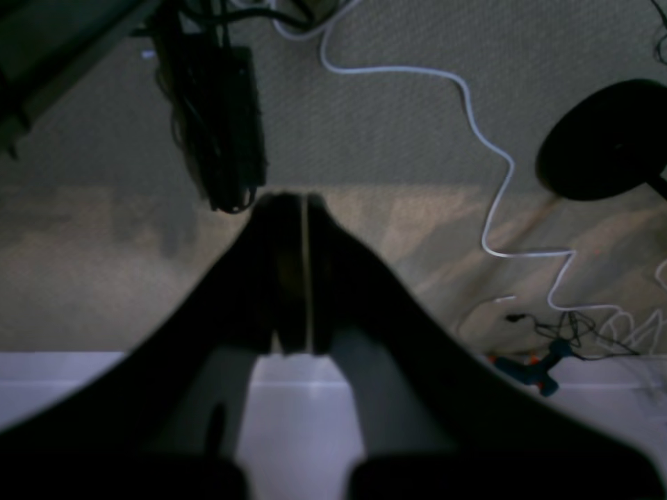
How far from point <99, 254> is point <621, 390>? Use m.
1.457 meters.
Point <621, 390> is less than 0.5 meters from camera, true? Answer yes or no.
No.
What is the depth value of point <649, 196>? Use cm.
77.4 centimeters.
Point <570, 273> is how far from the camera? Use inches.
36.2 inches.
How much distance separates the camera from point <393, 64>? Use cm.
55.5 centimeters.
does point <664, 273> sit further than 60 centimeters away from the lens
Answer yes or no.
Yes.
